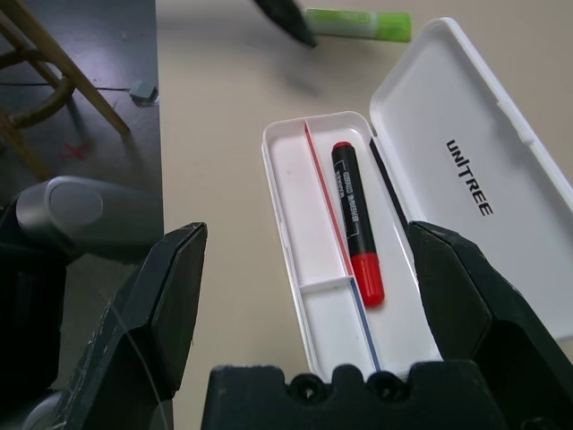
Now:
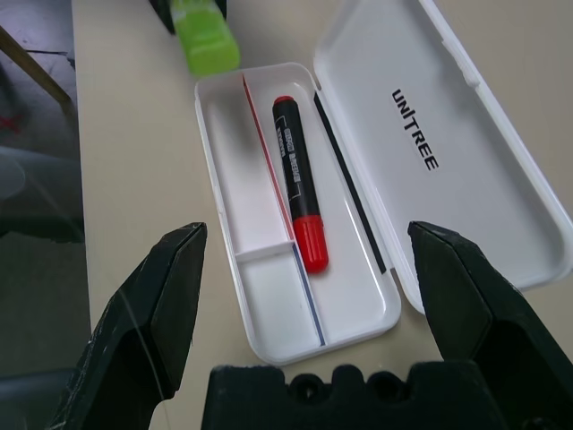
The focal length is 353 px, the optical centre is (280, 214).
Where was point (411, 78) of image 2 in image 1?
[465, 130]
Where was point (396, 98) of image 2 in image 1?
[450, 148]
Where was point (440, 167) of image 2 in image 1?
[495, 213]
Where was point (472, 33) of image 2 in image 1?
[522, 81]
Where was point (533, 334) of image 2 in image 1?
on the gripper
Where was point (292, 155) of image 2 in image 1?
[350, 196]
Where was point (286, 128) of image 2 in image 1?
[345, 171]
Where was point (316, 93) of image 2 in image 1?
[372, 140]
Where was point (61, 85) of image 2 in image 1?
[122, 118]
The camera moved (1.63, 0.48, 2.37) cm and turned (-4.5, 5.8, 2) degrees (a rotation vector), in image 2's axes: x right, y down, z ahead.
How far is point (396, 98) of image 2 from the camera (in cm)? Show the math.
Match in image 1: (450, 148)
Lens distortion: small
With the camera's turn undone = (450, 148) rotated by (4.5, -5.8, -2) degrees = (408, 117)
Disparity in y = 117 − 98 = 19 px
Pixels from centre = 117 − 214 = -97 px
Depth = (focal length × move down − pixels from centre × move ahead) ÷ disparity = (353 × 0.48 − (-97) × 2.37) ÷ 19 = (169.44 − (-229.89)) ÷ 19 = 399.33 ÷ 19 = 21.0 cm
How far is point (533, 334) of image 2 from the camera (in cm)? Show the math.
Match in image 1: it moves with the camera, so can't triangulate
Depth by eye ≈ 7.1 cm
